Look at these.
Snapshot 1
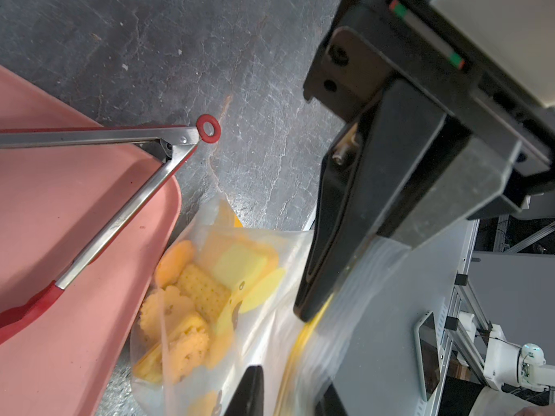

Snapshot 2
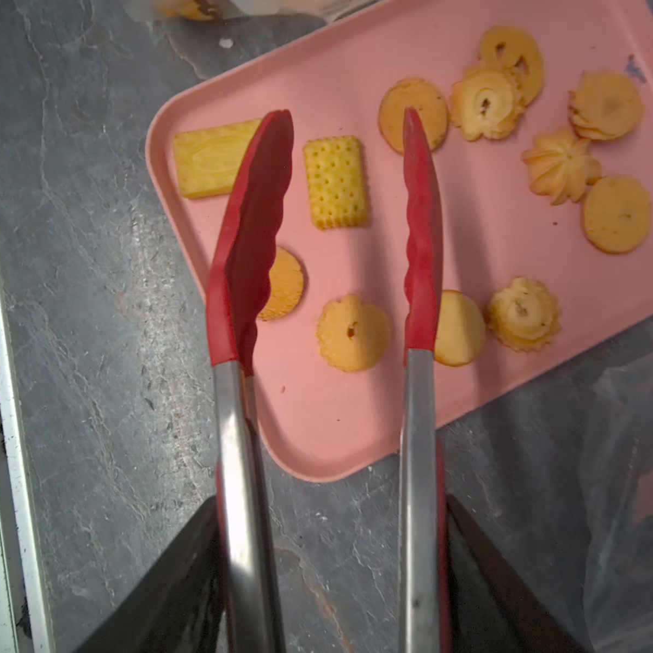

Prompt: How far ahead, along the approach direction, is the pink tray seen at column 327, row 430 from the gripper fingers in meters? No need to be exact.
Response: 0.10

